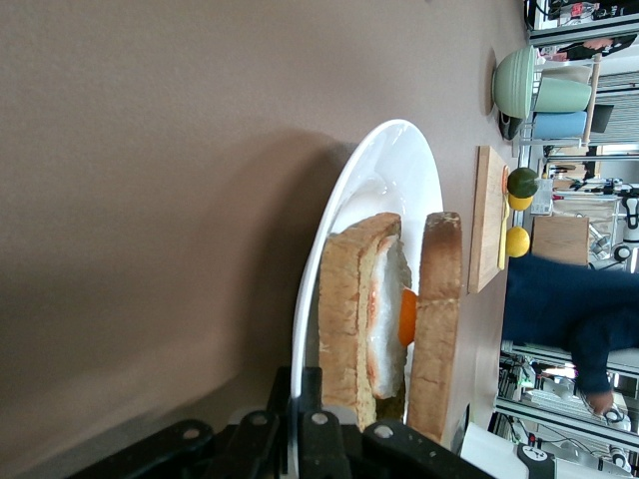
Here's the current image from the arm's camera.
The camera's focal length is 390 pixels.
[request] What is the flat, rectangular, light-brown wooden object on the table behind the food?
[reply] A cutting board
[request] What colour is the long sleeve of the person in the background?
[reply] Dark blue
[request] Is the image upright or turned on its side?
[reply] Turned on its side
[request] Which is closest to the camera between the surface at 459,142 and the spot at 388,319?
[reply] The spot at 388,319.
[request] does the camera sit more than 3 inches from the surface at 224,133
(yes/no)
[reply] Yes.
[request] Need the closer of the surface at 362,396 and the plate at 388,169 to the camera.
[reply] The surface at 362,396.
